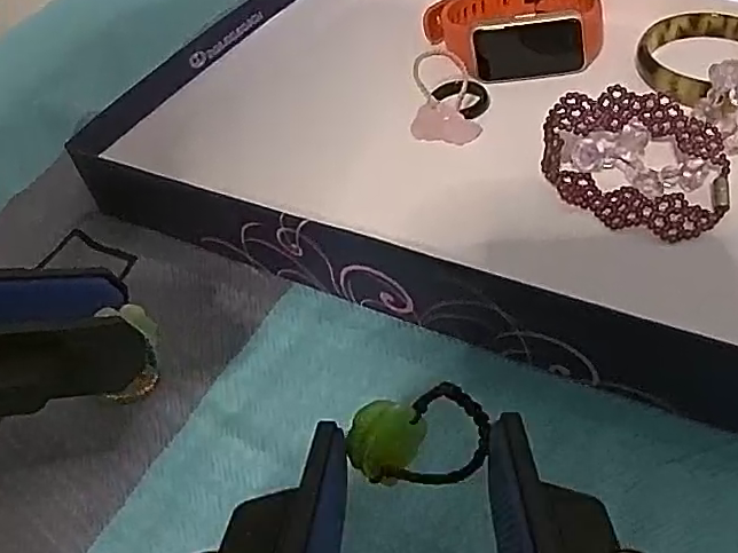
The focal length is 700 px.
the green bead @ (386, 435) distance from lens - 0.12 metres
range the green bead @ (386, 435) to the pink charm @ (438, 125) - 0.15 metres
